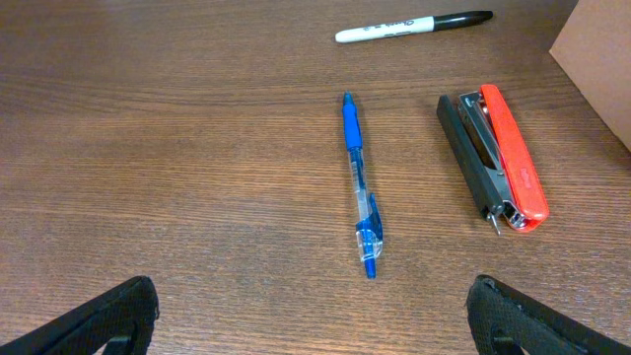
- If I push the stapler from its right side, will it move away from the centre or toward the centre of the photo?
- toward the centre
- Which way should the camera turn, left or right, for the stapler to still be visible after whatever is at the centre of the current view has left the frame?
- right
